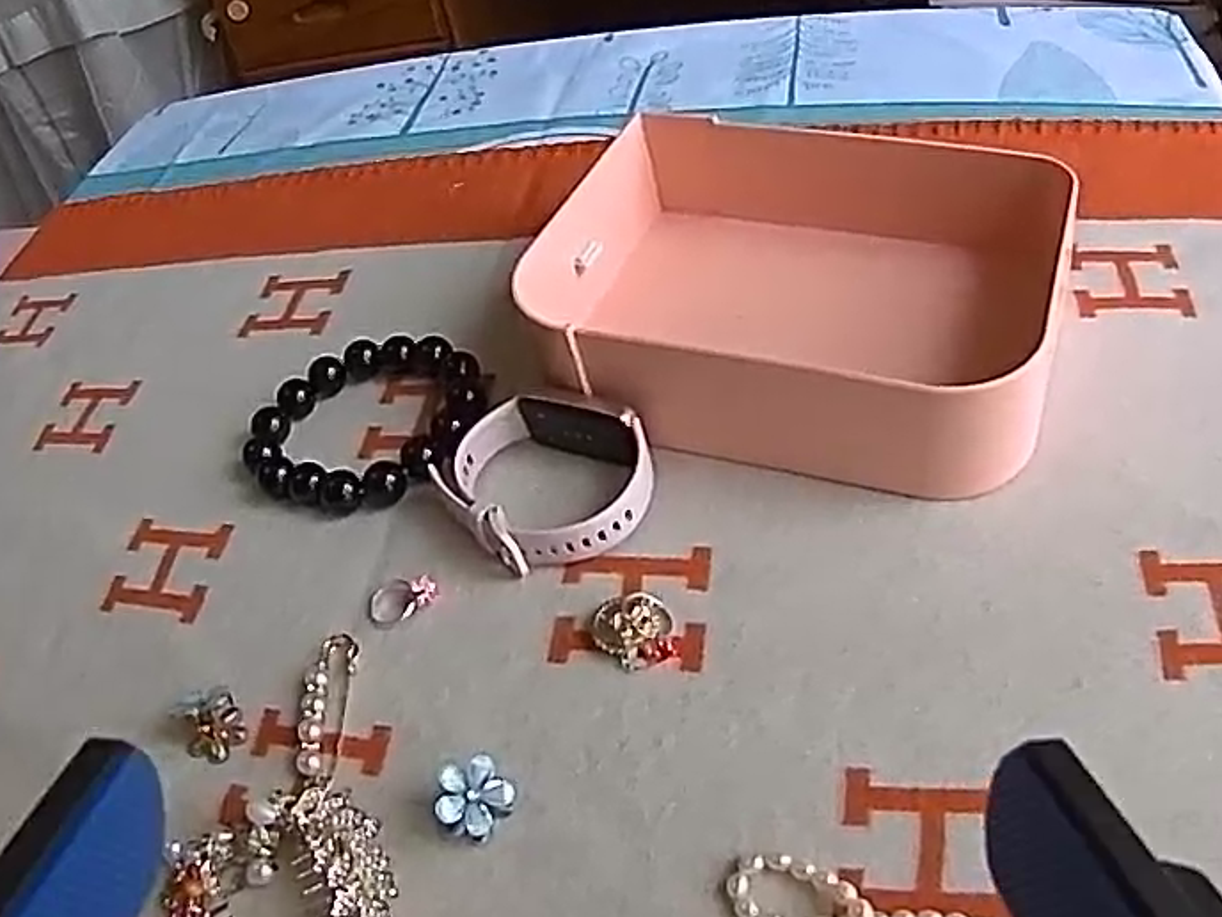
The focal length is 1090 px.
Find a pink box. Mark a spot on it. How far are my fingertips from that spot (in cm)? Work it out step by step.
Where the fingertips would meet: at (583, 743), depth ≈ 12.9 cm
Pink box: at (793, 299), depth ≈ 39.4 cm
Ahead = object depth - fingertip depth = 39.4 - 12.9 = 26.5 cm
Right of the fingertips ≈ 8.0 cm
Down from the fingertips ≈ -9.0 cm
Total distance = √(ahead² + right² + down²) = √(26.5² + 8.0² + (-9.0)²) = 29.1 cm
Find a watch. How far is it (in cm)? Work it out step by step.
Pixel: (574, 427)
Opposite edges: (476, 540), (632, 415)
Size in the image = √((632 - 476)² + (540 - 415)²) = 200 px
Real size ≈ 6.4 cm
Distance from the camera = focal length · real size / size in the image = 1090 · 6.4 / 200 = 34.9 cm
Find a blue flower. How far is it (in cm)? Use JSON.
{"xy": [476, 795], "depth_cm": 27.0}
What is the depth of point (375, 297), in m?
0.461
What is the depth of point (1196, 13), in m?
0.784
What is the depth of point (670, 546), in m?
0.330
